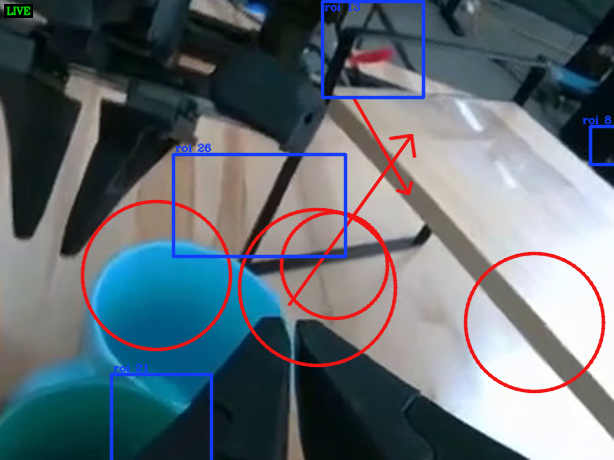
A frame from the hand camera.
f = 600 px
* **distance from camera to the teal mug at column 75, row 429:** 197 mm
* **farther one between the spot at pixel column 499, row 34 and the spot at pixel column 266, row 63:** the spot at pixel column 499, row 34
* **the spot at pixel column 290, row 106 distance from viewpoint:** 228 mm
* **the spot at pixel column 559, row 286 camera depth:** 294 mm
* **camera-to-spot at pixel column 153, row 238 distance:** 402 mm
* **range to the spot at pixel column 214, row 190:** 471 mm
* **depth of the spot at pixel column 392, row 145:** 330 mm
